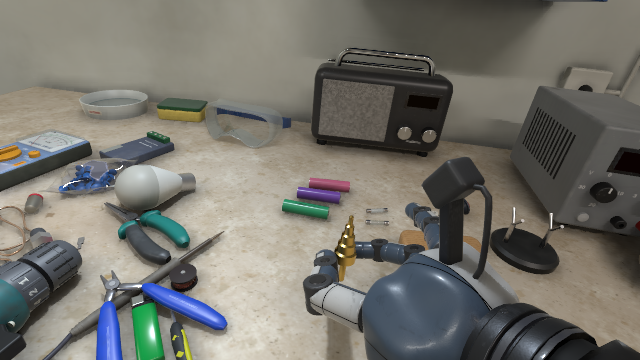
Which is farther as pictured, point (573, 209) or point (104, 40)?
point (104, 40)

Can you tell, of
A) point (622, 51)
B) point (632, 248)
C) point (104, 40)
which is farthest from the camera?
point (104, 40)

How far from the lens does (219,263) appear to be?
363mm

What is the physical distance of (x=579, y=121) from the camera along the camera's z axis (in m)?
0.461

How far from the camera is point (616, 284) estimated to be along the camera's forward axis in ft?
1.278

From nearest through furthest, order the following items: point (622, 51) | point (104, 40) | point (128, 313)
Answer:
point (128, 313) < point (622, 51) < point (104, 40)

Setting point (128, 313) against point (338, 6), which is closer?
point (128, 313)

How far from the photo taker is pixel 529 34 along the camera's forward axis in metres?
0.652

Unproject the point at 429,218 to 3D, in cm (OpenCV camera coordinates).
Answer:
(9.1, 3.2, 27.2)

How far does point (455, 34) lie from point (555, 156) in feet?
1.059

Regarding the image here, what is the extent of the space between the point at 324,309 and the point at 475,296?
98mm

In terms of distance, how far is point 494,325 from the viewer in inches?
5.65

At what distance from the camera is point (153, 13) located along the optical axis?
737mm

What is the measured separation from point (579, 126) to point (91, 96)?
0.937 metres

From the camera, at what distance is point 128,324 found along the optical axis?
0.952 ft

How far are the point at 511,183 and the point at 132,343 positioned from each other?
618 millimetres

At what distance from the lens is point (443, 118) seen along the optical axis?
61.6 centimetres

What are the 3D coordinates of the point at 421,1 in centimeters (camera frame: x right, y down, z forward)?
(20.3, -35.7, 65.1)

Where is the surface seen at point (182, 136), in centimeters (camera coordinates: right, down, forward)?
(-27.5, -8.7, 65.3)

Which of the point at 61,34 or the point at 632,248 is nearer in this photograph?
the point at 632,248

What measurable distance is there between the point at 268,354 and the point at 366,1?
65.8 centimetres

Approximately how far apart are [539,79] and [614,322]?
0.525m

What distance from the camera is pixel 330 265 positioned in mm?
259
